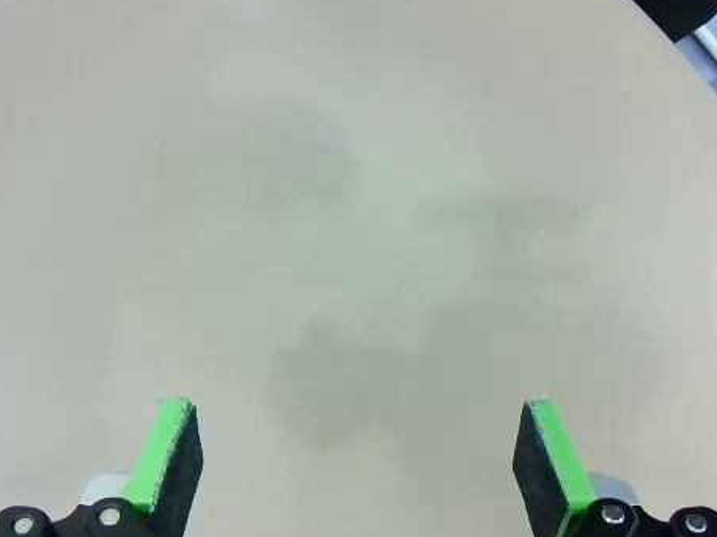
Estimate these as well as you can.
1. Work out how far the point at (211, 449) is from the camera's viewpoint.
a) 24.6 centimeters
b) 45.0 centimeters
a) 24.6 centimeters
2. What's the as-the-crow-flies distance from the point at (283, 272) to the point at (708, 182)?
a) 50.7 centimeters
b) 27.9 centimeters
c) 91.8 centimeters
b) 27.9 centimeters
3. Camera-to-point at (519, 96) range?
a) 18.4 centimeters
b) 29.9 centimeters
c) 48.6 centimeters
b) 29.9 centimeters
